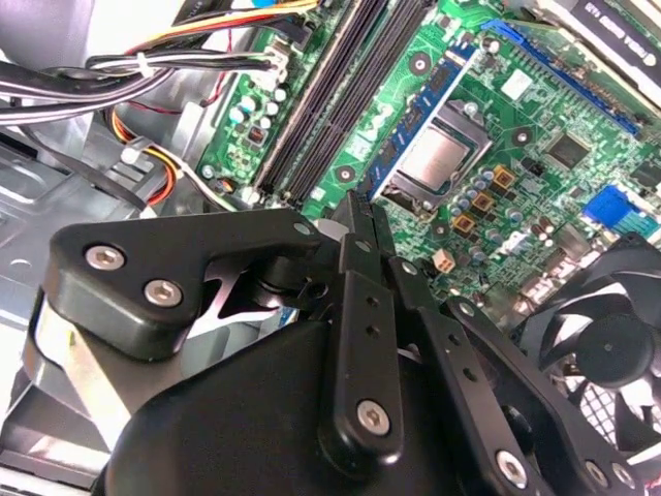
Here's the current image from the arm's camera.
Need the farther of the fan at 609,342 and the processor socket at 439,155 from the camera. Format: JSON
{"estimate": "processor socket"}

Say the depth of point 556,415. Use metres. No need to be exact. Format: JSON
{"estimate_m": 0.09}

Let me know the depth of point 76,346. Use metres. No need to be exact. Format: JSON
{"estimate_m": 0.07}

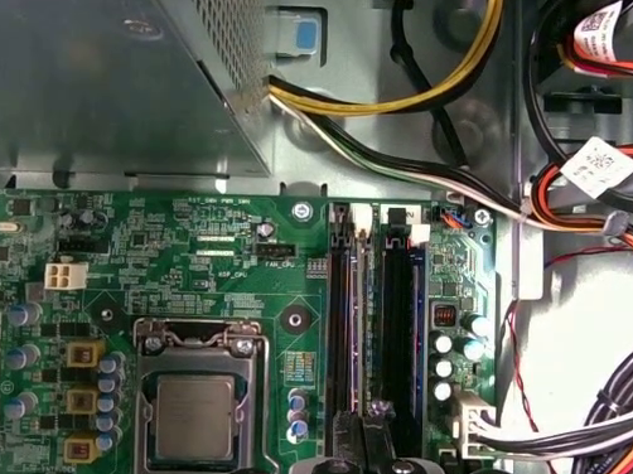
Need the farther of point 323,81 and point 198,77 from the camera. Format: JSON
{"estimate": "point 323,81"}

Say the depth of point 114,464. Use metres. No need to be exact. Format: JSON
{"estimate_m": 0.20}

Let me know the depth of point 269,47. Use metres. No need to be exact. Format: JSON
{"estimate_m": 0.19}

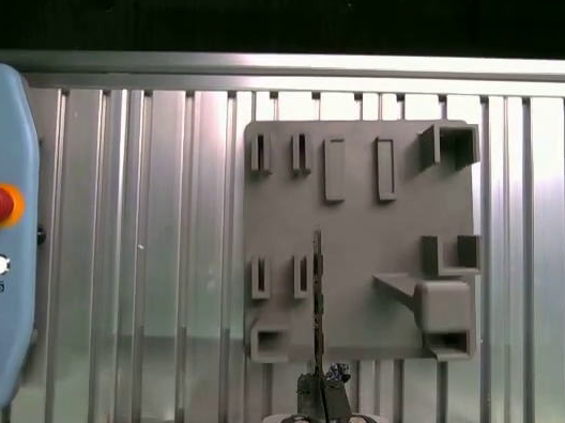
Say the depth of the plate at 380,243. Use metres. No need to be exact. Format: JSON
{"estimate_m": 0.38}

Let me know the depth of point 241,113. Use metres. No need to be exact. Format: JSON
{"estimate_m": 0.40}

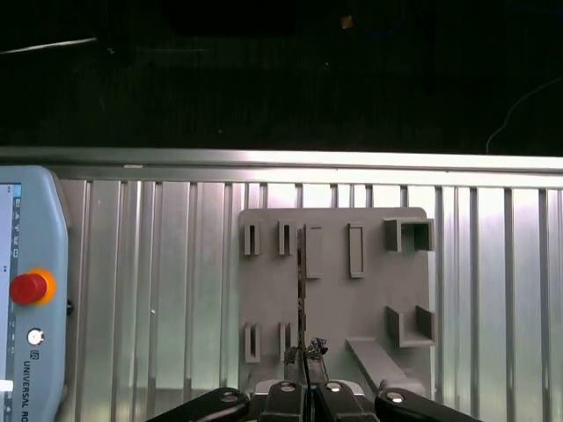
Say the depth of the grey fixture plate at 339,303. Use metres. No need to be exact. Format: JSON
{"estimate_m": 0.38}

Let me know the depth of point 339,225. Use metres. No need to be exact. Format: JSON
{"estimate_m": 0.38}

